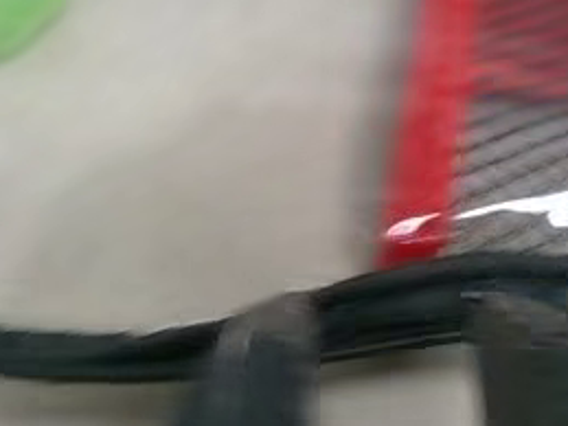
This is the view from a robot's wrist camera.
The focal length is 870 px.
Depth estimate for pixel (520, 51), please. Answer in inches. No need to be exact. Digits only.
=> 6
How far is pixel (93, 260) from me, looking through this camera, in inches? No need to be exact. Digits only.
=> 6
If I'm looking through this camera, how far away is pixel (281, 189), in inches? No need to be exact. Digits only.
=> 6
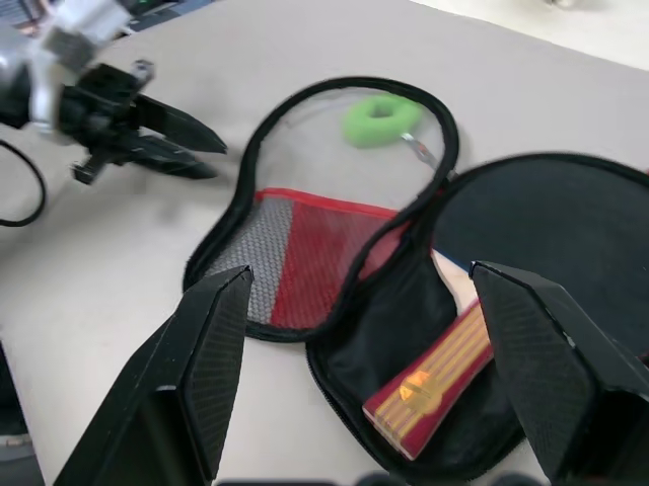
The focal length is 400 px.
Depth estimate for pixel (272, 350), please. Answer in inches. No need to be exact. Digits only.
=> 10
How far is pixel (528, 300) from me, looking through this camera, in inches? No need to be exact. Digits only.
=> 3
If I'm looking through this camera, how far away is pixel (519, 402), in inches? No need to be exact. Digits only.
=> 3
